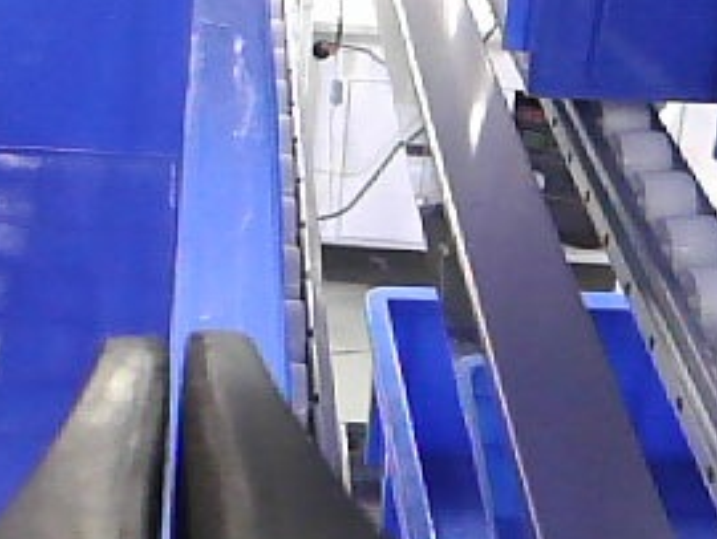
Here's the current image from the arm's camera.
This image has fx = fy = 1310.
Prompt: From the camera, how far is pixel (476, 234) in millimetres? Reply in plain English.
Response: Approximately 498 millimeters.

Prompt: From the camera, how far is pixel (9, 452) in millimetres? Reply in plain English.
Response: Approximately 413 millimeters.

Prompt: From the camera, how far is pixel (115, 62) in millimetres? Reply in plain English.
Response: Approximately 544 millimeters.

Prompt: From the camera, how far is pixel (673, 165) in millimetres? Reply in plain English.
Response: Approximately 637 millimeters.

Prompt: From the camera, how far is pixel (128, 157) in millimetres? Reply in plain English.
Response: Approximately 565 millimeters.

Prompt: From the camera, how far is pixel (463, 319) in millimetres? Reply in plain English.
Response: Approximately 480 millimeters.

